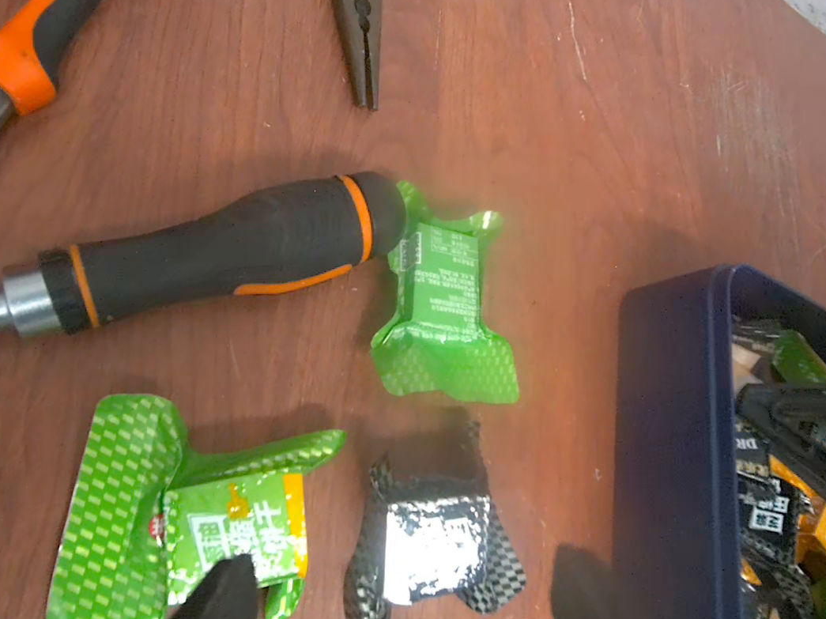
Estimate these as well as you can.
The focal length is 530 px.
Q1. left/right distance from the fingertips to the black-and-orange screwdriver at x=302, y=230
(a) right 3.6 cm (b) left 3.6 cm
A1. b

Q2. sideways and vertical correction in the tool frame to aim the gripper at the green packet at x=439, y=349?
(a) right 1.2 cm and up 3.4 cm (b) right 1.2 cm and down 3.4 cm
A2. b

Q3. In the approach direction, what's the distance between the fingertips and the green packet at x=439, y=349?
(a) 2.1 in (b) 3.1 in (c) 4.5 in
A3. c

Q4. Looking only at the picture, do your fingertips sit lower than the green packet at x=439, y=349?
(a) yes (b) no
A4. a

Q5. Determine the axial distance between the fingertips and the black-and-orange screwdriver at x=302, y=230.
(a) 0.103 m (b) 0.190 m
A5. a

